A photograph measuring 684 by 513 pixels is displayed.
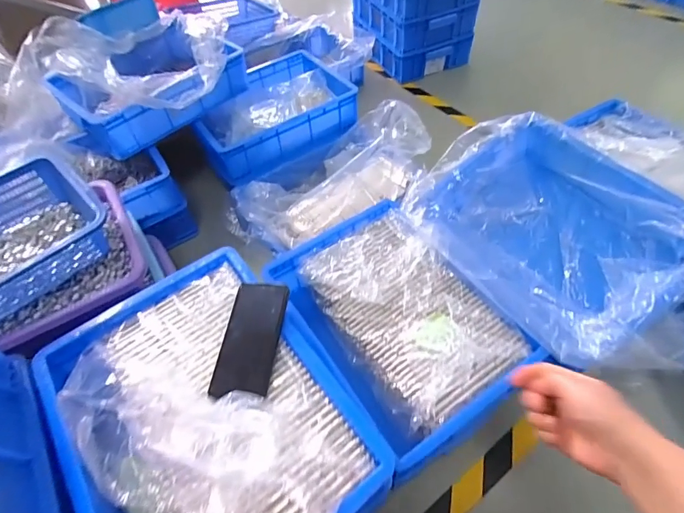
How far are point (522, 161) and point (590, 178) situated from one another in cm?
14.9

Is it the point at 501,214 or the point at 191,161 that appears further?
the point at 191,161

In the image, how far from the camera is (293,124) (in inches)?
40.67

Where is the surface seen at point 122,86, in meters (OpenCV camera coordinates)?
(-0.446, -0.346, 0.819)

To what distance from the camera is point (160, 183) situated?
0.934 meters

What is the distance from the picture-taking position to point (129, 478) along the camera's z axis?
1.550 ft

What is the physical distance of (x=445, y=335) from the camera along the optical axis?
622 mm

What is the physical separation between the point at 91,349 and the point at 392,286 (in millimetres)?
467

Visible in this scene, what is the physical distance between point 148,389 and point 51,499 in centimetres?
15.3

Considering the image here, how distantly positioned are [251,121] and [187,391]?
791 mm

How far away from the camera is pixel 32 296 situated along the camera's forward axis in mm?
624

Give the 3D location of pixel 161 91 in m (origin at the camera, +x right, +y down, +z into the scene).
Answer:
(-0.398, -0.363, 0.888)

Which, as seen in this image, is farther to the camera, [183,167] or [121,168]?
[183,167]

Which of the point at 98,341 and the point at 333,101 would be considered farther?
the point at 333,101

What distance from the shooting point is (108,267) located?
2.299 feet

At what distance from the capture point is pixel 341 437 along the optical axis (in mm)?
475

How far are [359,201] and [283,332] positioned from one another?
17.80 inches

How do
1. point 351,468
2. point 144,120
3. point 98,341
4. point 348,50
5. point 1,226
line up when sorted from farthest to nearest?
point 348,50, point 144,120, point 1,226, point 98,341, point 351,468

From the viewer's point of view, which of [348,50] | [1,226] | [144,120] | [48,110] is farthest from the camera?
[348,50]

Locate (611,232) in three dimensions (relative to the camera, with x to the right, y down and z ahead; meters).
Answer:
(0.501, -0.045, 0.747)

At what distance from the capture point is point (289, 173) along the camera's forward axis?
108.7 centimetres

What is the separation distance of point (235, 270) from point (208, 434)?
0.817ft

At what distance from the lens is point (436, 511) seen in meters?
0.675
